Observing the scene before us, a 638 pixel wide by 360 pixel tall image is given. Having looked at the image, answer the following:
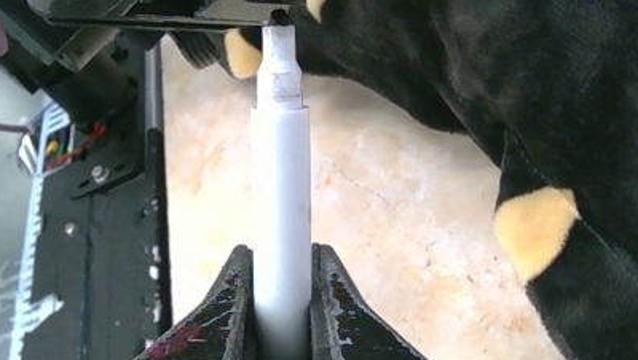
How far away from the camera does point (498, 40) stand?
1.012 ft

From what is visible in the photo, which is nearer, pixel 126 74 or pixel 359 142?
pixel 359 142

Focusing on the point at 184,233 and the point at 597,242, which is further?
the point at 184,233

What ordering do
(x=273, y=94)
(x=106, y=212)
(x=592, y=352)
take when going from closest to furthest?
(x=273, y=94), (x=592, y=352), (x=106, y=212)

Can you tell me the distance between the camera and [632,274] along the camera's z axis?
0.30 metres

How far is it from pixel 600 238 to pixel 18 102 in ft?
1.93

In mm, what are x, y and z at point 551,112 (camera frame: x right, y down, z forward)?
(99, -29, 295)

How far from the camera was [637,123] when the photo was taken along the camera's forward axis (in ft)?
0.95

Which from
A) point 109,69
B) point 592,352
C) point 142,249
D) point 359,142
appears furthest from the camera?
point 109,69

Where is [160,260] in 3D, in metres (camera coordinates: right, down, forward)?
(-0.114, 0.058, 0.494)

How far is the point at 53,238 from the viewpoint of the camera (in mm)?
551

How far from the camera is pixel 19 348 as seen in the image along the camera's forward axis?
49.8 centimetres

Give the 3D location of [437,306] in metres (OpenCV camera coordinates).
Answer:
(0.065, 0.070, 0.384)

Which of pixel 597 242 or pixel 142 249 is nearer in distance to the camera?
pixel 597 242

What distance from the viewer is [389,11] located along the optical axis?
14.55 inches

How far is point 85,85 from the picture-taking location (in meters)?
0.57

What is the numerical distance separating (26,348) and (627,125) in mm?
423

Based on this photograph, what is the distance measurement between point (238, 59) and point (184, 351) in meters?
0.45

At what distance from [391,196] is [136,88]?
11.27 inches

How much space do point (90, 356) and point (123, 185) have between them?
0.14m

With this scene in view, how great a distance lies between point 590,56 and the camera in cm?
28.2

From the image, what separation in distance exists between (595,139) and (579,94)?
0.02m

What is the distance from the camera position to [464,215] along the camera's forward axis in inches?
16.09
